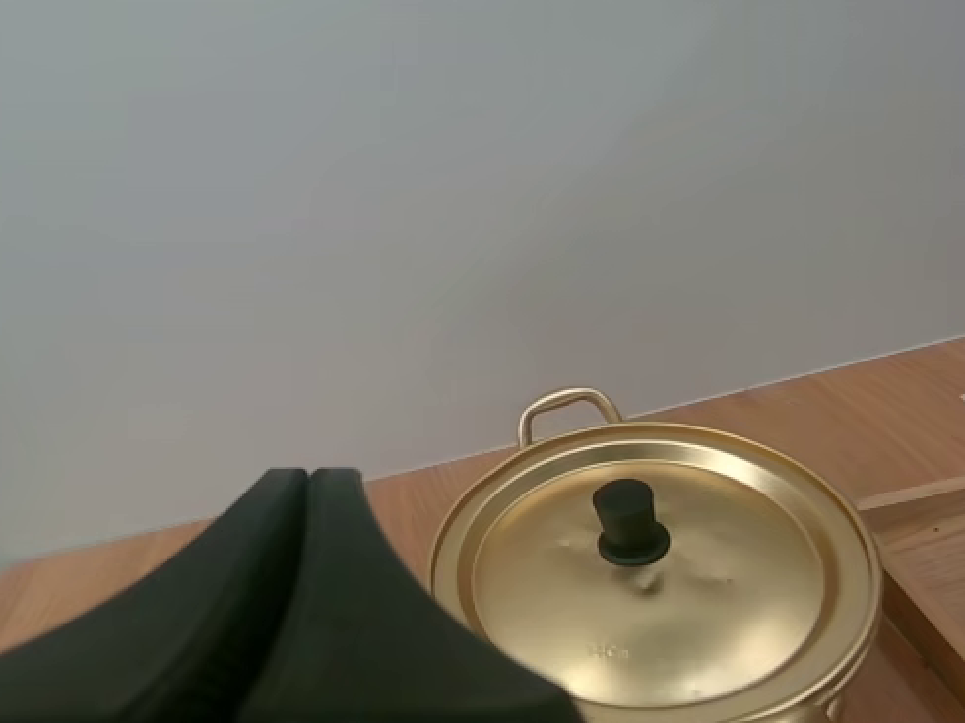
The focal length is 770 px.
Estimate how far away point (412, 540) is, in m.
0.461
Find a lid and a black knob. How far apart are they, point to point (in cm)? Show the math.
Lid: at (670, 568), depth ≈ 28.8 cm
Black knob: at (637, 538), depth ≈ 29.4 cm
Difference across the image ≈ 1.5 cm
Depth difference = 29.4 − 28.8 = 0.6 cm
Straight-line distance = √(difference across the image² + depth difference²) = √(1.5² + 0.6²) = 1.6 cm
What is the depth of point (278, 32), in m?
0.408
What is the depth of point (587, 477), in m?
0.361
